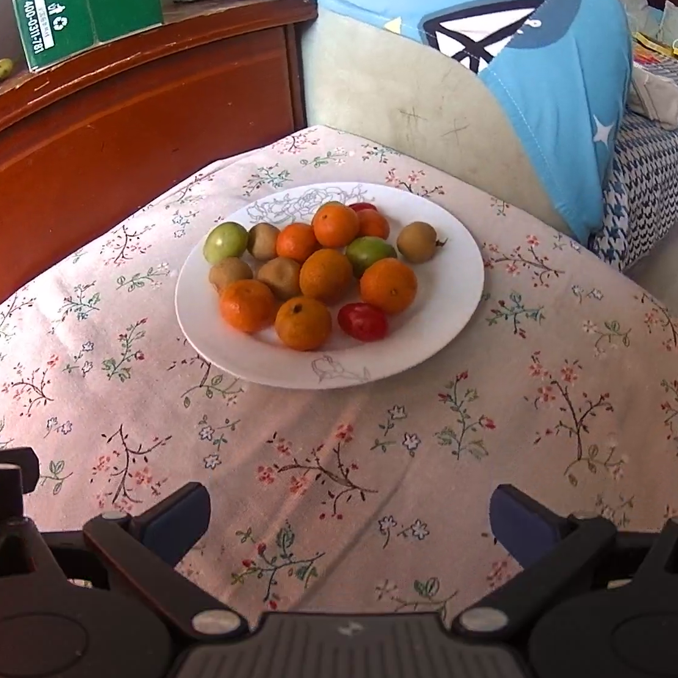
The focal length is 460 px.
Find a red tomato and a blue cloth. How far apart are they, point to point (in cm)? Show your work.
Red tomato: pixel (363, 321), depth ≈ 25.1 cm
Blue cloth: pixel (539, 61), depth ≈ 23.3 cm
Difference across the image ≈ 22.1 cm
Depth difference = 25.1 - 23.3 = 1.8 cm
Straight-line distance = √(difference across the image² + depth difference²) = √(22.1² + 1.8²) = 22.2 cm
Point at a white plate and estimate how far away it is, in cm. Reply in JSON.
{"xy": [434, 330], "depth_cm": 25.3}
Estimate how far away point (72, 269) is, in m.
0.332
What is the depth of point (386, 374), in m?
0.235
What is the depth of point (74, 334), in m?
0.288
